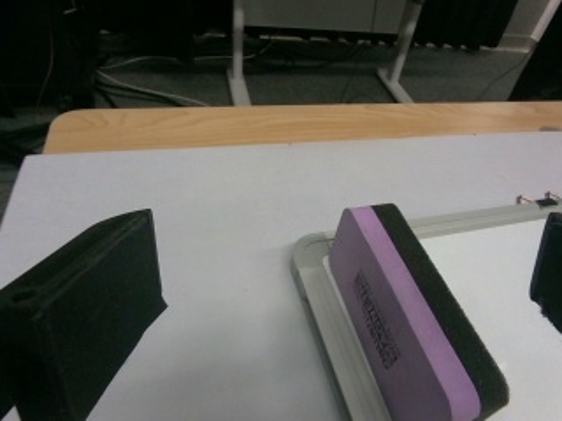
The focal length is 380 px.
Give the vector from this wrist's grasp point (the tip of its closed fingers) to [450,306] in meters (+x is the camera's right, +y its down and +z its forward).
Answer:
(0.055, 0.034, 0.047)

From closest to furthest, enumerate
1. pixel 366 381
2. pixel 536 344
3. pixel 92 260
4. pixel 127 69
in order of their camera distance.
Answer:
1. pixel 92 260
2. pixel 366 381
3. pixel 536 344
4. pixel 127 69

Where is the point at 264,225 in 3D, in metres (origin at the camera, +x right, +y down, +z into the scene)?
(-0.011, 0.010, 0.264)

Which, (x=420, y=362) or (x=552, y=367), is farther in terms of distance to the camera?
(x=552, y=367)

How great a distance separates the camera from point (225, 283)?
0.747 ft

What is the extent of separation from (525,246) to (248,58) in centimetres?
179.9

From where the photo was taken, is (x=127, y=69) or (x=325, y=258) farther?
(x=127, y=69)

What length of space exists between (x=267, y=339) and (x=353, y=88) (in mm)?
1729

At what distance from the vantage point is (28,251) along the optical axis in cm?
23.3

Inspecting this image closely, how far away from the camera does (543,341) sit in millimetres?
208

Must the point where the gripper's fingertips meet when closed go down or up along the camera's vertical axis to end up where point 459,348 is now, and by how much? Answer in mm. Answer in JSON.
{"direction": "down", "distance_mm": 47}

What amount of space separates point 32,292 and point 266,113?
0.37 meters

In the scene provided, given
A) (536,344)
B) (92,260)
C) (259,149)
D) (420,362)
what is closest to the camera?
(92,260)

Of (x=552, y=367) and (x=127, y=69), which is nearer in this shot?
(x=552, y=367)

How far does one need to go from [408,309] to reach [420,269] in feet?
0.08

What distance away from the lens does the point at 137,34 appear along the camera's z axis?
1.61 meters

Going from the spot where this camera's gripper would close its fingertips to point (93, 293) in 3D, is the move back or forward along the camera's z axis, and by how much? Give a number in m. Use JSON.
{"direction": "back", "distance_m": 0.044}

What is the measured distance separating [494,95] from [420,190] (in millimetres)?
1957

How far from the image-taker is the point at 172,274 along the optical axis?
0.23 metres

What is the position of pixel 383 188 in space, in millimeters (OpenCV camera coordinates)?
(84, -18, 305)

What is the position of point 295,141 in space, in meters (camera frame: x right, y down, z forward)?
(0.015, -0.067, 0.369)

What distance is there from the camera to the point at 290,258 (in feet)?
0.78

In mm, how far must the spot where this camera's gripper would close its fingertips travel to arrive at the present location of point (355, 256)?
88

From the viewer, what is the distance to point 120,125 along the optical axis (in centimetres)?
36.7

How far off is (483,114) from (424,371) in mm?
407

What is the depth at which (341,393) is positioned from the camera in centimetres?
18.0

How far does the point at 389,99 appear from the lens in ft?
5.68
